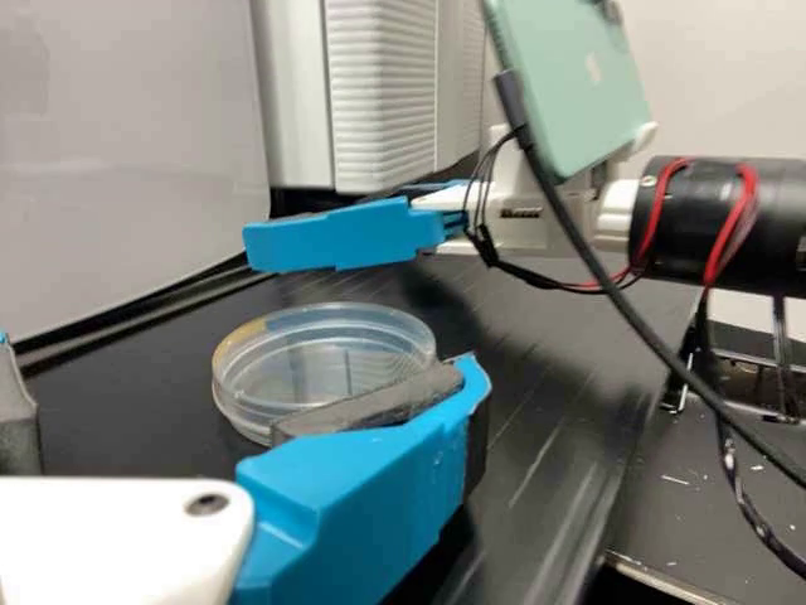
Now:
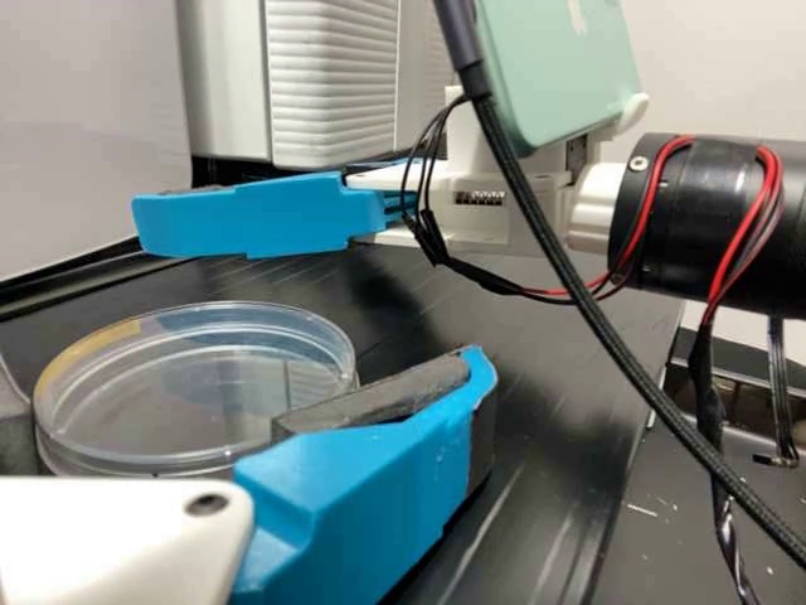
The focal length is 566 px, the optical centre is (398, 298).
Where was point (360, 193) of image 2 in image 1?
[424, 213]
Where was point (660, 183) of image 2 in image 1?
[665, 196]
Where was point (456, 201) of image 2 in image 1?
[503, 215]
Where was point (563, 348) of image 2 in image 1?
[596, 331]
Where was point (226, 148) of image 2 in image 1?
[296, 178]
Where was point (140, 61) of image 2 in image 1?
[232, 112]
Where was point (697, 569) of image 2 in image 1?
[725, 526]
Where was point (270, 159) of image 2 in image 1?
[333, 186]
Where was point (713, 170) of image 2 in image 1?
[705, 184]
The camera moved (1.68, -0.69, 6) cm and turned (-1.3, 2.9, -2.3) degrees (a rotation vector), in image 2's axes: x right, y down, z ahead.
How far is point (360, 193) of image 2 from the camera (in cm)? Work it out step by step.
In image 1: (424, 213)
Lens distortion: small
Corrected for the turn = (424, 213) rotated by (1.3, -2.9, 2.3) degrees = (399, 200)
Parallax in x = 399 − 360 = 39 px
Pixels from centre = 399 − 398 = 1 px
Depth = (focal length × move right − pixels from centre × move ahead) ÷ parallax = (566 × 1.68 − 1 × 6) ÷ 39 = (950.88 − 6) ÷ 39 = 944.88 ÷ 39 = 24.2 cm
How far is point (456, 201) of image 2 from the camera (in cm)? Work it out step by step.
In image 1: (503, 215)
Lens distortion: small
Corrected for the turn = (503, 215) rotated by (1.3, -2.9, 2.3) degrees = (477, 206)
Parallax in x = 477 − 456 = 21 px
Pixels from centre = 477 − 398 = 79 px
Depth = (focal length × move right − pixels from centre × move ahead) ÷ parallax = (566 × 1.68 − 79 × 6) ÷ 21 = (950.88 − 474) ÷ 21 = 476.88 ÷ 21 = 22.7 cm
